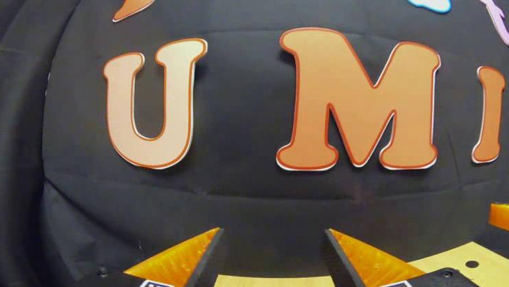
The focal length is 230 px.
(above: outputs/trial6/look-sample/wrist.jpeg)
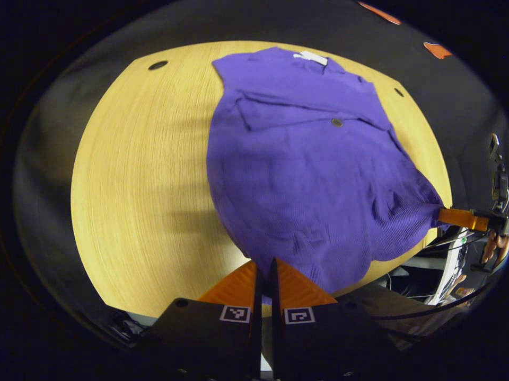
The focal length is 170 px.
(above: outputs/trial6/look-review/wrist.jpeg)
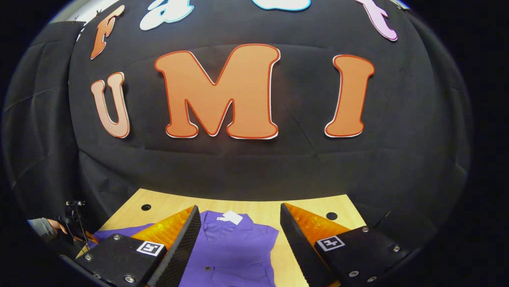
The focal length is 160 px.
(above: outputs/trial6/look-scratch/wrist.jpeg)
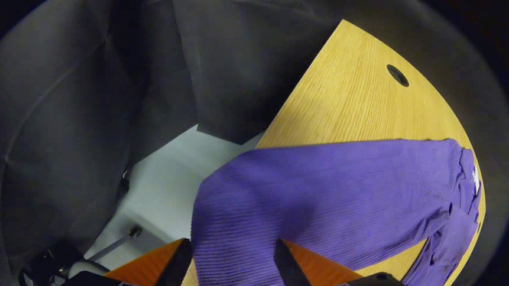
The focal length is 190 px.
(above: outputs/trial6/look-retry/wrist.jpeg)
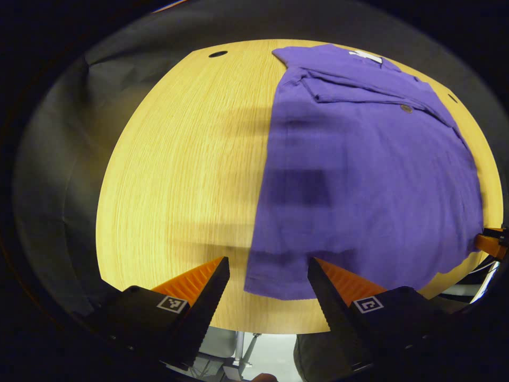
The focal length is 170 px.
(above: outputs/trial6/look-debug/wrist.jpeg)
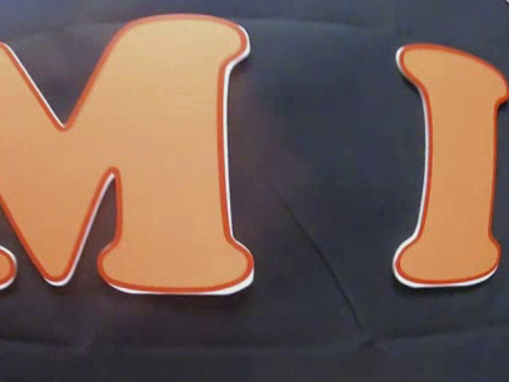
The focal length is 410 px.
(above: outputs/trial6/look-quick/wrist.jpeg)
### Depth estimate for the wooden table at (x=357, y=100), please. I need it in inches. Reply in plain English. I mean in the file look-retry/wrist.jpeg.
The distance from the camera to the wooden table at (x=357, y=100) is 8.6 in.

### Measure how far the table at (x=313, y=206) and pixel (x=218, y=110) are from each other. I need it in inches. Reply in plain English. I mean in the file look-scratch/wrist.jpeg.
A string stretched from the table at (x=313, y=206) to pixel (x=218, y=110) would measure 23.9 in.

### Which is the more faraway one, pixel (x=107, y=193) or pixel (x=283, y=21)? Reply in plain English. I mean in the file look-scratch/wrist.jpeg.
Comparing how far pixel (x=107, y=193) and pixel (x=283, y=21) are from the camera, the farther is pixel (x=107, y=193).

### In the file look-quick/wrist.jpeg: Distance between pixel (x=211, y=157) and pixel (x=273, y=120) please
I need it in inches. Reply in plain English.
Taking depth into account, pixel (x=211, y=157) and pixel (x=273, y=120) are 2.8 in apart.

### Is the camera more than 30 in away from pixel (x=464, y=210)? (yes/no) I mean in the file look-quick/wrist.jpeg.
No

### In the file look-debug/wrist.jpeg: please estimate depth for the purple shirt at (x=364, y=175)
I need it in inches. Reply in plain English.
Relative to the camera, the purple shirt at (x=364, y=175) sits at a depth of 6.5 in.

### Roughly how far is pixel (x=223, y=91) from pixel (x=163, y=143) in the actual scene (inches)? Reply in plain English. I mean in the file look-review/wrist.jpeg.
The Euclidean distance from pixel (x=223, y=91) to pixel (x=163, y=143) measures 6.2 in.

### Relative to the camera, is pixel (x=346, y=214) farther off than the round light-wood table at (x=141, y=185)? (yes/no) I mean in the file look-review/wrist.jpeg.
Yes

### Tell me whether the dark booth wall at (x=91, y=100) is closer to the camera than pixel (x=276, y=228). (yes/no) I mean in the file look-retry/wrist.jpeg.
No

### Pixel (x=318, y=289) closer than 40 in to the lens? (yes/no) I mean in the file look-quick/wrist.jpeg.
Yes

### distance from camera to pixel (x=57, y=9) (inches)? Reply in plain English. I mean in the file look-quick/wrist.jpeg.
From where the picture was taken, pixel (x=57, y=9) is about 14.2 in away.

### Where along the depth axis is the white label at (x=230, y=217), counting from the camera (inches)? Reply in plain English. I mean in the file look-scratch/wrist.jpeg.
Along the camera's viewing axis, the white label at (x=230, y=217) is 22.5 in out.

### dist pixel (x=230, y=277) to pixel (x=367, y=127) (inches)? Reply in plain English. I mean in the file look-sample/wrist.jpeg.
Measured point to point, pixel (x=230, y=277) and pixel (x=367, y=127) are 25.1 in apart.

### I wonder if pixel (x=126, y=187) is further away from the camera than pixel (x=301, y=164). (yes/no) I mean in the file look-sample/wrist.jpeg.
Yes

